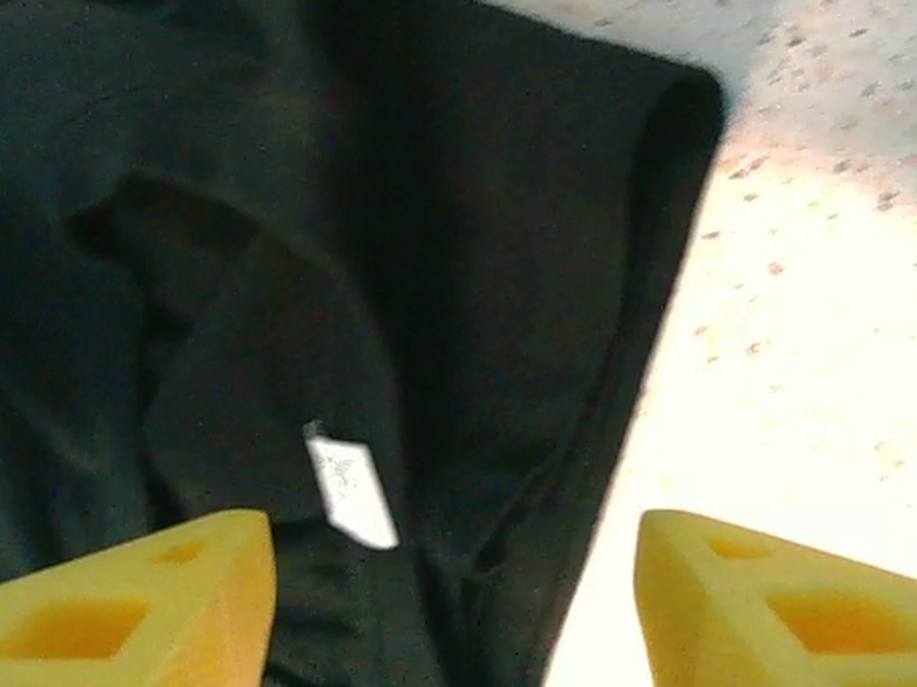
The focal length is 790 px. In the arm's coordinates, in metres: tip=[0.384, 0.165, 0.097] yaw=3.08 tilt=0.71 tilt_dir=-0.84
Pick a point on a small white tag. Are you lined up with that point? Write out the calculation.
Small white tag: at (349, 484)
Going straight down, the gripper lands at: (665, 423)
Gap right in the picture ≈ -0.067 m
Gap up in the picture ≈ -0.016 m
Picture right, in the arm's axes = (cos(yaw), sin(yaw)) = (cos(3.08), sin(3.08)) = (-0.998, 0.062)
Picture up, in the arm's axes = (-sin(yaw), cos(yaw)) = (-0.062, -0.998)
Move = gap right × picture right + gap up × picture up = -0.067 × (-0.998, 0.062) + (-0.016) × (-0.062, -0.998) = (0.068, 0.012) m
Goal = tip + move = (0.384, 0.165) + (0.068, 0.012) = (0.452, 0.177) m
Distance to move = √(0.068² + 0.012²) = 0.069 m
Lined up (within 0.02 m)? 0.069 ≥ 0.02, so no
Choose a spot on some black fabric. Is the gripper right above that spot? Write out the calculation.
Black fabric: at (242, 192)
Going straight down, the gripper lands at: (665, 423)
Gap right in the picture ≈ -0.063 m
Gap up in the picture ≈ 0.049 m
Picture right, in the arm's axes = (cos(yaw), sin(yaw)) = (cos(3.08), sin(3.08)) = (-0.998, 0.062)
Picture up, in the arm's axes = (-sin(yaw), cos(yaw)) = (-0.062, -0.998)
Move = gap right × picture right + gap up × picture up = -0.063 × (-0.998, 0.062) + 0.049 × (-0.062, -0.998) = (0.060, -0.053) m
Goal = tip + move = (0.384, 0.165) + (0.060, -0.053) = (0.444, 0.112) m
Distance to move = √(0.060² + (-0.053)²) = 0.080 m
Lined up (within 0.02 m)? 0.080 ≥ 0.02, so no
